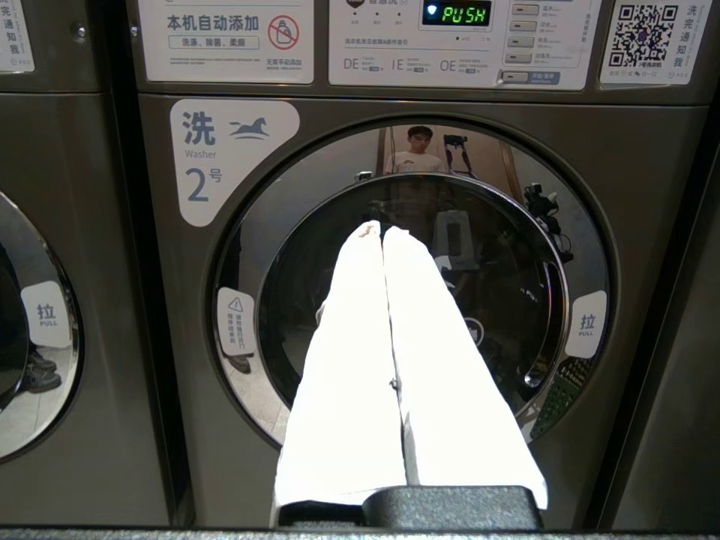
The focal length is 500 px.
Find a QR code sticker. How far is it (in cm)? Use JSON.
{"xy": [651, 34], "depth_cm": 52.6}
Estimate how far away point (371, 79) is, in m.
0.537
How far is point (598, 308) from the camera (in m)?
0.659
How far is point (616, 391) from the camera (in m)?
0.733
